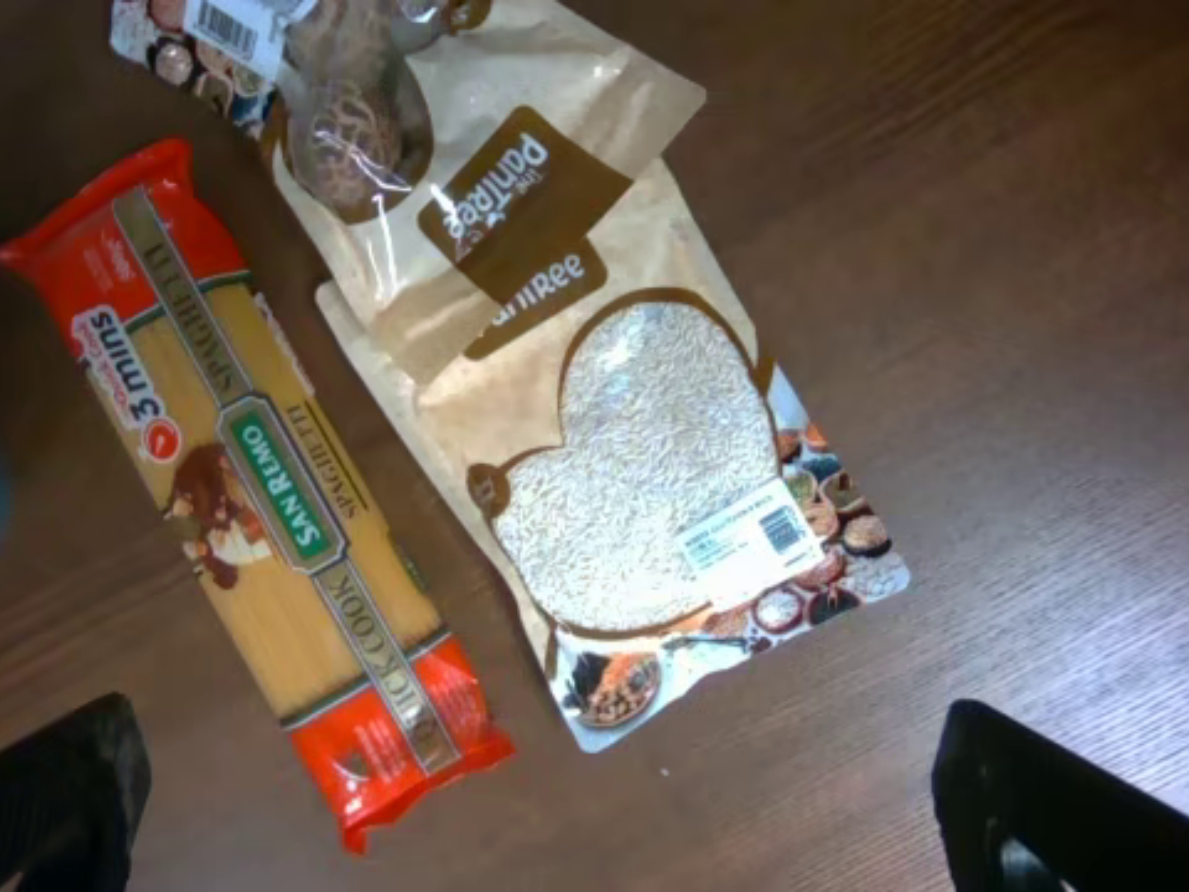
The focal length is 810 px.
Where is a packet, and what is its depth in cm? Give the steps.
Location: (130, 261)
Endpoints: (84, 189), (437, 783)
Size in pixels = √((437 - 84)² + (783 - 189)²) = 691 px
Real size ≈ 29.8 cm
Distance = focal length × real size / size in pixels = 810 × 29.8 / 691 = 34.9 cm
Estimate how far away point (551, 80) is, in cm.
32.6
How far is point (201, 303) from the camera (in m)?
0.342
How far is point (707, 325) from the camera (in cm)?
33.6
